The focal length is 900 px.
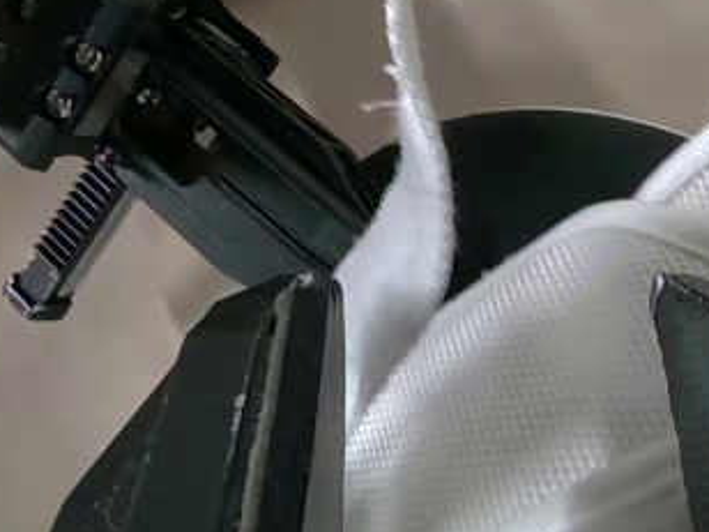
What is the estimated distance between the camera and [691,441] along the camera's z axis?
3.50 inches

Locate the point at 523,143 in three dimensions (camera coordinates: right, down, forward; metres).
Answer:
(0.031, -0.023, 0.165)

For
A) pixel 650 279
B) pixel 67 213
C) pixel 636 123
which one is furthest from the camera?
pixel 67 213

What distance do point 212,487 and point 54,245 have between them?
0.15 meters

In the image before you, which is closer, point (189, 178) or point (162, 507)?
point (162, 507)

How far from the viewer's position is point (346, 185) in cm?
15.8

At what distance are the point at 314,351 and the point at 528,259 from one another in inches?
2.58

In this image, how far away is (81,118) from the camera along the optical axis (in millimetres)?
161

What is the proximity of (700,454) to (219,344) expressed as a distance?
47 millimetres

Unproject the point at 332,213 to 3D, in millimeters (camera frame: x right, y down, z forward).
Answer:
(-4, -9, 154)

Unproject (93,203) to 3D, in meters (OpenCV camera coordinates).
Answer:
(-0.056, -0.014, 0.198)

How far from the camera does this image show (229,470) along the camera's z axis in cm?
6.4

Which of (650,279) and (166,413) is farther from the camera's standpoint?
(650,279)

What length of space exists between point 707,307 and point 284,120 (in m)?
0.10

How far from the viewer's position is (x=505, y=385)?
0.387ft

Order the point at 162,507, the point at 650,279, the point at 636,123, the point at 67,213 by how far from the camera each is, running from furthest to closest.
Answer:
the point at 67,213 → the point at 636,123 → the point at 650,279 → the point at 162,507

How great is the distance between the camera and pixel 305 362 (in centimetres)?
7.7

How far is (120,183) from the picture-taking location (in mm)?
196

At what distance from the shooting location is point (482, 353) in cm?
12.5

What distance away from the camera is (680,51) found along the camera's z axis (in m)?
0.17

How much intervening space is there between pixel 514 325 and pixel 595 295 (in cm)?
1.3

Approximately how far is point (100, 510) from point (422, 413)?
66mm

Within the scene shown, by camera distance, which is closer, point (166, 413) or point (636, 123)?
point (166, 413)
